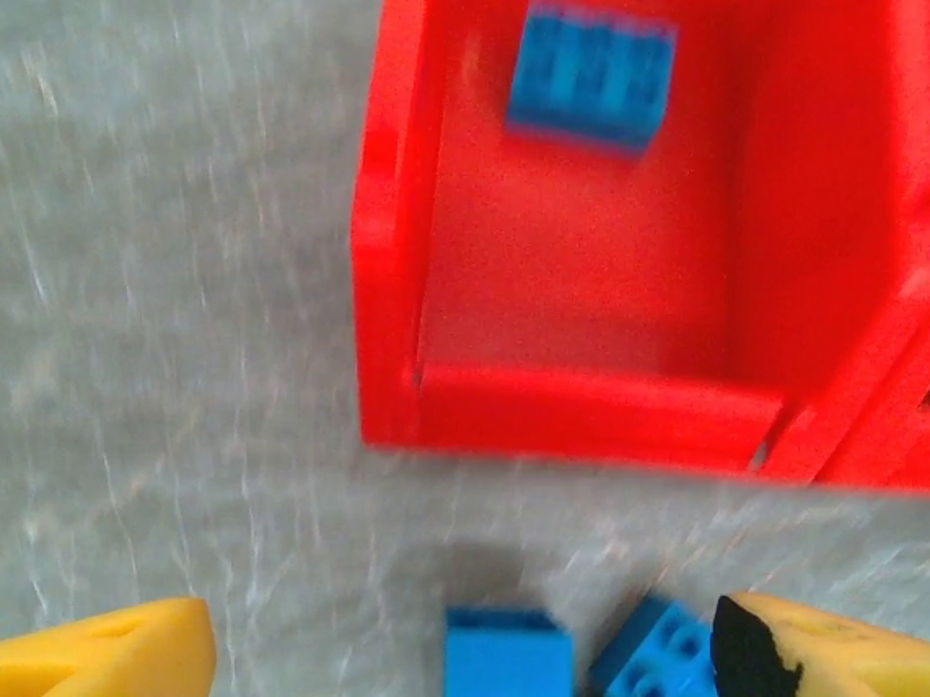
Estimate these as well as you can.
The vertical direction in the image that takes the gripper toward the smaller blue brick at (660, 675) is down.
To line the smaller blue brick at (660, 675) up with the gripper, the robot's other arm would have to move it in this image to the left.
